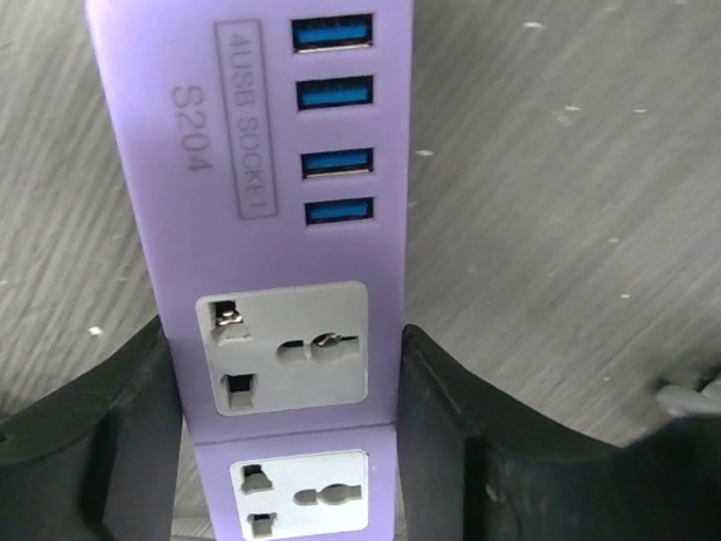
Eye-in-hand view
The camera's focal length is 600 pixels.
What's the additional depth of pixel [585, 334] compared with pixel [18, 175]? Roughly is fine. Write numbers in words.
two inches
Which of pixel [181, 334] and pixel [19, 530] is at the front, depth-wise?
pixel [19, 530]
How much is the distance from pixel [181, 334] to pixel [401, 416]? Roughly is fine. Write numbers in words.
two inches
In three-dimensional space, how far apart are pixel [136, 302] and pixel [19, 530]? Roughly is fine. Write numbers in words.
four inches
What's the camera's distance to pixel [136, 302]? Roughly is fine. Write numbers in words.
six inches
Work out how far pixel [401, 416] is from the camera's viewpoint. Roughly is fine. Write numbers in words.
five inches
